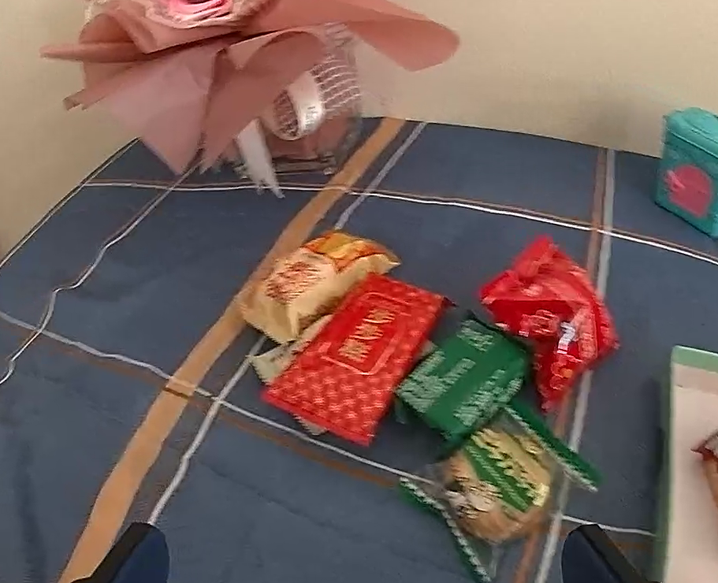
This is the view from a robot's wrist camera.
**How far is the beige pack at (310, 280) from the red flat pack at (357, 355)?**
Approx. 64 mm

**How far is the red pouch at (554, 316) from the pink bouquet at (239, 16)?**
Approx. 282 mm

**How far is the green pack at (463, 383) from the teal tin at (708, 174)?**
Approx. 281 mm

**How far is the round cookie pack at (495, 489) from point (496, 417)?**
Approx. 45 mm

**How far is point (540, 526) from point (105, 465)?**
Approx. 258 mm

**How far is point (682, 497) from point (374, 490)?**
Approx. 165 mm

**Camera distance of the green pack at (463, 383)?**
Approx. 239 mm

